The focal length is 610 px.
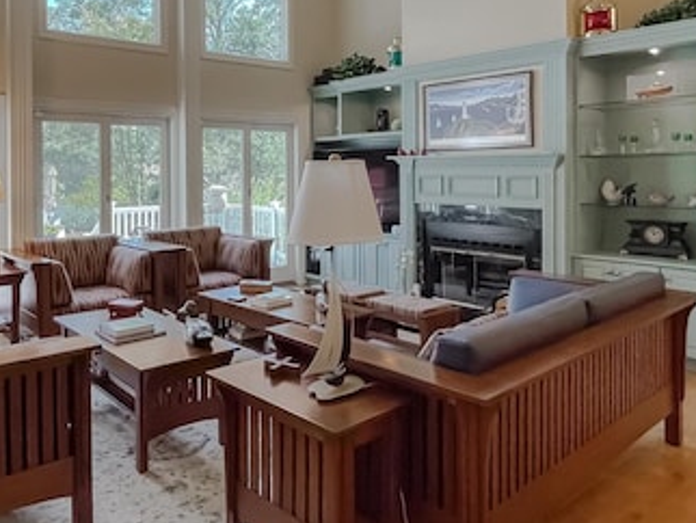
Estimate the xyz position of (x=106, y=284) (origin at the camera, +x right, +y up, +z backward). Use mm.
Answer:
(-2127, -197, -5206)

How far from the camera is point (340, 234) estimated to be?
214 centimetres

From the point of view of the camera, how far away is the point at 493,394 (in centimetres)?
202

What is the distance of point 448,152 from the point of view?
6.01m

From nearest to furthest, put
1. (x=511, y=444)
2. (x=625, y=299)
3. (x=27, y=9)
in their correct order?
1. (x=511, y=444)
2. (x=625, y=299)
3. (x=27, y=9)

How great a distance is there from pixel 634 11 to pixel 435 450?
15.3ft

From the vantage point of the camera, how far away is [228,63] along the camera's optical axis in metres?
6.73

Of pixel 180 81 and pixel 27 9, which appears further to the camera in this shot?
pixel 180 81

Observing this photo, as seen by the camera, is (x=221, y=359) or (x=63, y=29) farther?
(x=63, y=29)

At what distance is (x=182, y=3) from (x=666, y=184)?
4788 millimetres

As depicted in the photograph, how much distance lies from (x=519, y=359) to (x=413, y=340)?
2.82 m

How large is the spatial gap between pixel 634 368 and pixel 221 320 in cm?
310

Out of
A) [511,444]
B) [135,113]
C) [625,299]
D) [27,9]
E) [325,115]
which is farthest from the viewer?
[325,115]

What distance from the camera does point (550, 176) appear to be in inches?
211

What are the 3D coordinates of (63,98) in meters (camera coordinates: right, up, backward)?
(-2.75, 1.57, -5.42)

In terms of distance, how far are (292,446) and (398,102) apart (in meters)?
5.82

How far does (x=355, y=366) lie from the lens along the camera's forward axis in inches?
90.6

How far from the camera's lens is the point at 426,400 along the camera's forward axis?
229 centimetres

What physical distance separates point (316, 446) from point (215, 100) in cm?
537

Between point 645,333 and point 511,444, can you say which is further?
point 645,333

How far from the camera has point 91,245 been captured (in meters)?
5.18

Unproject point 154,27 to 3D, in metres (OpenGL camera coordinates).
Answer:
(-2.06, 2.51, -6.04)

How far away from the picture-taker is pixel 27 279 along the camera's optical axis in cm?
466
